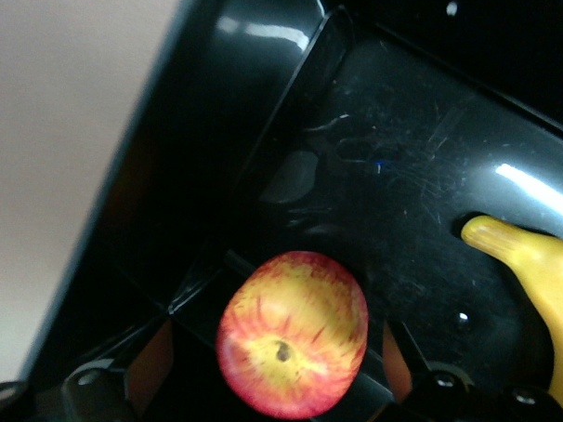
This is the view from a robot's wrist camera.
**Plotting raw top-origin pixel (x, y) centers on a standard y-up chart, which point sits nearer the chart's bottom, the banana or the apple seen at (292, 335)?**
the banana

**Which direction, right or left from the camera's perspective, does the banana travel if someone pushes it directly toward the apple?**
left

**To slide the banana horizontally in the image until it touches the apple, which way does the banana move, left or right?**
left

